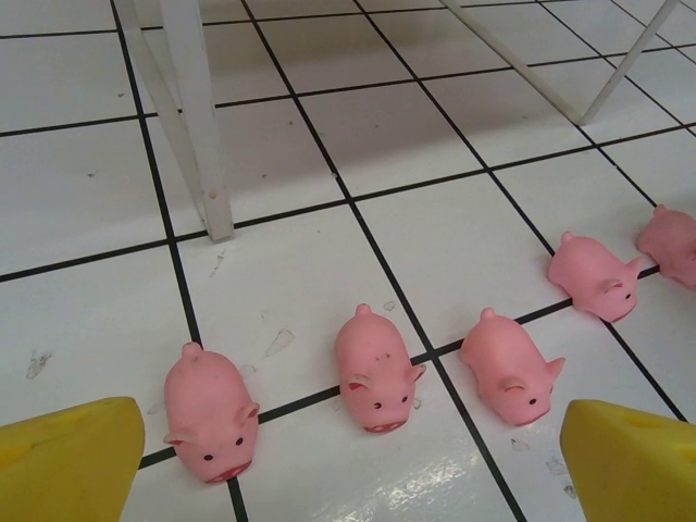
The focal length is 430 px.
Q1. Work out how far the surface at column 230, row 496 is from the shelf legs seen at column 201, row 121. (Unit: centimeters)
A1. 14.1 cm

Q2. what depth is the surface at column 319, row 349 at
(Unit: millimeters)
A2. 196 mm

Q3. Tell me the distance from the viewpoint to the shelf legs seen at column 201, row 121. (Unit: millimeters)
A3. 161 mm

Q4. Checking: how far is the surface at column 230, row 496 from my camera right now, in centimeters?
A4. 15.9 cm

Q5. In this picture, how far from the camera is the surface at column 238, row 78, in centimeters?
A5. 30.0 cm

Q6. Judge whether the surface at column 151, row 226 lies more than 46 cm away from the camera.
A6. No

